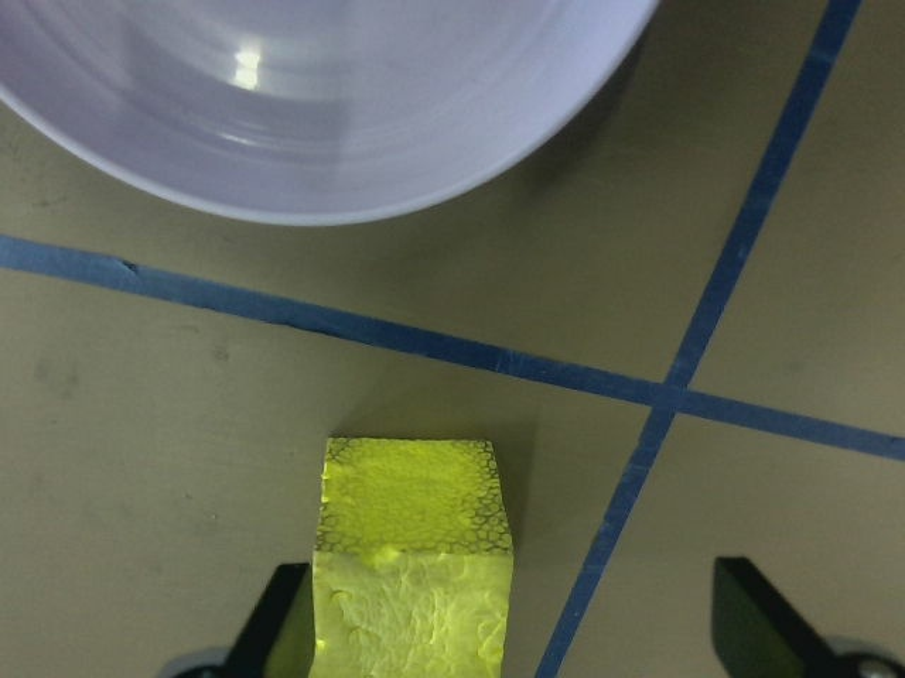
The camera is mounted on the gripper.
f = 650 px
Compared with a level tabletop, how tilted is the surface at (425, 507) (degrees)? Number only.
89
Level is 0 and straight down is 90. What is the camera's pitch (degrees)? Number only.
67
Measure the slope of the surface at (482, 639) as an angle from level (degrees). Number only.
1
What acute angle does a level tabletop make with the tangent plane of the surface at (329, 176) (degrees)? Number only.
47
